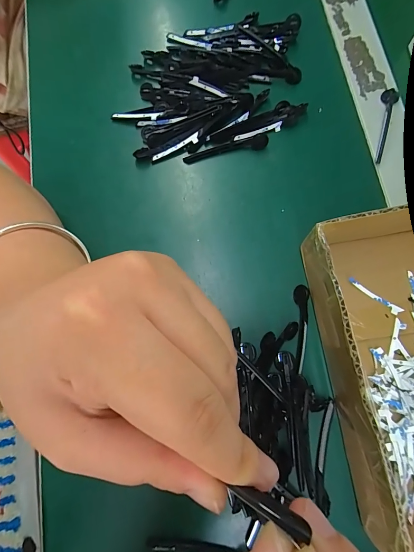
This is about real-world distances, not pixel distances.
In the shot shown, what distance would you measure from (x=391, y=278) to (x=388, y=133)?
12.8 centimetres

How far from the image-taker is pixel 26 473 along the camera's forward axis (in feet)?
0.676

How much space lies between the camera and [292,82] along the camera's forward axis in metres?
0.272

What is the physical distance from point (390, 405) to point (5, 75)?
2.376 ft

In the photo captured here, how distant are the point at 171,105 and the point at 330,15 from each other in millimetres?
181

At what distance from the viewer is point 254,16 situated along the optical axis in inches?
10.99

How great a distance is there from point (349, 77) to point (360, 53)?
0.030m

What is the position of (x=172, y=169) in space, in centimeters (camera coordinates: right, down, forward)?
(-3.1, -9.6, 26.7)

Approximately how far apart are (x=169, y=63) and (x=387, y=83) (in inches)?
7.87

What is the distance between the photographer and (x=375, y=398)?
207 millimetres

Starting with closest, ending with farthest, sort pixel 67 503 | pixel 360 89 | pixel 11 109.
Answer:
pixel 67 503, pixel 360 89, pixel 11 109

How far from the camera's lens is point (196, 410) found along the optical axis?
78mm

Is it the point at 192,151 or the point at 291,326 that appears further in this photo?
the point at 192,151

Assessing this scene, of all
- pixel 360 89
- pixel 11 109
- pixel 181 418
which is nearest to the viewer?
pixel 181 418

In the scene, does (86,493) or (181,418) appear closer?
(181,418)

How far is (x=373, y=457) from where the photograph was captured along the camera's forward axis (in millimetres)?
162

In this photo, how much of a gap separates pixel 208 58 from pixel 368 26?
15.5 cm

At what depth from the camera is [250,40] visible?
0.275 m

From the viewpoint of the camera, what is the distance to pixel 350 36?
0.279 m

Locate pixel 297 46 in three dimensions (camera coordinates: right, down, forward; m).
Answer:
(0.085, -0.215, 0.279)

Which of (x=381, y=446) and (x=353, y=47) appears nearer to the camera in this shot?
(x=381, y=446)

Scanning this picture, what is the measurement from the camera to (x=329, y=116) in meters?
0.265

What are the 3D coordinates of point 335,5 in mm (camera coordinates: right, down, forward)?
(125, -264, 288)
